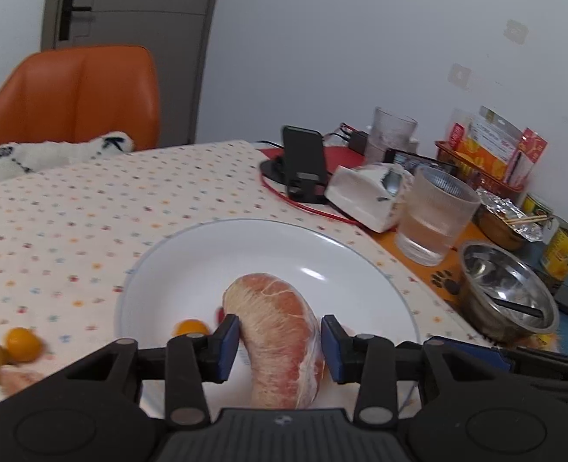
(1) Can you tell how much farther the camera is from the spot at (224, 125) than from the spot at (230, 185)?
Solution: 111.4 cm
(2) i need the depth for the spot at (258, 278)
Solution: 16.5 cm
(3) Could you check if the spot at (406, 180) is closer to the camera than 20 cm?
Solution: No
